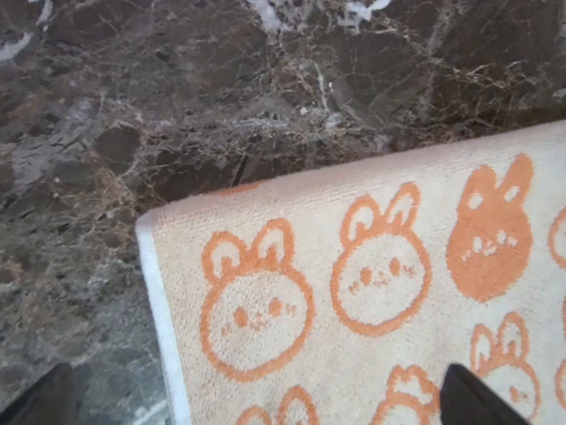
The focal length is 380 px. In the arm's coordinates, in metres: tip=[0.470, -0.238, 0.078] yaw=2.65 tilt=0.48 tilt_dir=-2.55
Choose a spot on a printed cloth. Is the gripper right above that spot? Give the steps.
Printed cloth: pixel (401, 300)
Going straight down, the gripper lands at: (215, 295)
Error right in the picture: about 0.088 m
Error up in the picture: about -0.011 m
Picture right, in the arm's axes = (cos(yaw), sin(yaw)) = (cos(2.65), sin(2.65)) = (-0.882, 0.472)
Picture up, in the arm's axes = (-sin(yaw), cos(yaw)) = (-0.472, -0.882)
Move = error right * picture right + error up * picture up = 0.088 * (-0.882, 0.472) + (-0.011) * (-0.472, -0.882) = (-0.072, 0.051) m
Target = tip + move = (0.470, -0.238) + (-0.072, 0.051) = (0.398, -0.187) m
Distance to move = sqrt((-0.072)^2 + 0.051^2) = 0.088 m
Lined up (within 0.02 m)? 0.088 >= 0.02, so no
